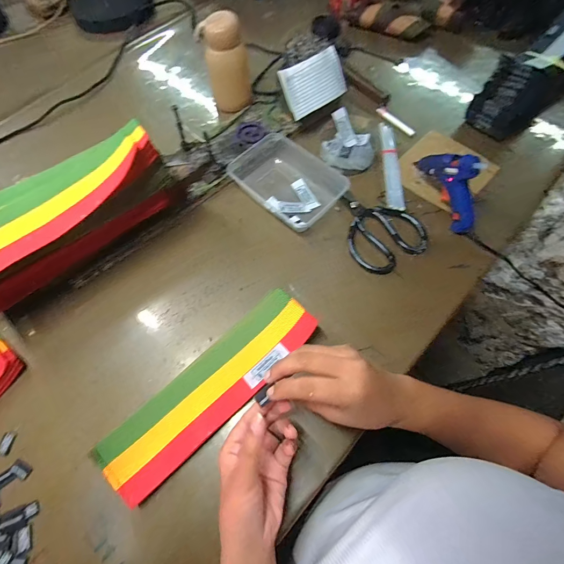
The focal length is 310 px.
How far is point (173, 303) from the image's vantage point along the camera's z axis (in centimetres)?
44.4

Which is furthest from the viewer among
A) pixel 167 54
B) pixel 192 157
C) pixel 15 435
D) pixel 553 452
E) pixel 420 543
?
pixel 167 54

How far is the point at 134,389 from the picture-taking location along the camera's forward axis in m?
0.392

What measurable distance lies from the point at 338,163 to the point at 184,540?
0.566 m

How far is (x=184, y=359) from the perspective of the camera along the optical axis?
406 millimetres

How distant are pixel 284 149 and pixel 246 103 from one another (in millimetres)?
150

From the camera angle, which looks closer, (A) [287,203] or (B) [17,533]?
(B) [17,533]

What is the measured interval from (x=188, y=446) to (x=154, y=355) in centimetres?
12.6

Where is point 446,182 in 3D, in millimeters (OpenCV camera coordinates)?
(238, -145, 475)

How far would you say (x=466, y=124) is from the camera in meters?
0.590

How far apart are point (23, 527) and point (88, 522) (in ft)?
0.233

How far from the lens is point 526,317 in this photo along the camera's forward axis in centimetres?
60.2

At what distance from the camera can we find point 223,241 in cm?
49.1

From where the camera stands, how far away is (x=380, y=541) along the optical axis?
0.745 feet

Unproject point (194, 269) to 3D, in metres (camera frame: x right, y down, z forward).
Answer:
(-0.135, -0.018, 0.471)

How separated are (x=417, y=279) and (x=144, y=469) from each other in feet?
1.378

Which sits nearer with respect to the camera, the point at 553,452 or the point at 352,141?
the point at 553,452

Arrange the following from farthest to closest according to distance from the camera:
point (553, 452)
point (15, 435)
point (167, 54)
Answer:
point (167, 54), point (15, 435), point (553, 452)

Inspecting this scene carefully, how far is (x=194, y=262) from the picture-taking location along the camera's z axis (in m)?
0.477

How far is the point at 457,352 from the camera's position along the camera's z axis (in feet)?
2.734

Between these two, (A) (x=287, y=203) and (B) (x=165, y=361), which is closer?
(B) (x=165, y=361)

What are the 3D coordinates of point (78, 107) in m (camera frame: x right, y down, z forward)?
(-0.381, -0.326, 0.570)

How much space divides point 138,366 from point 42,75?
32.06 inches
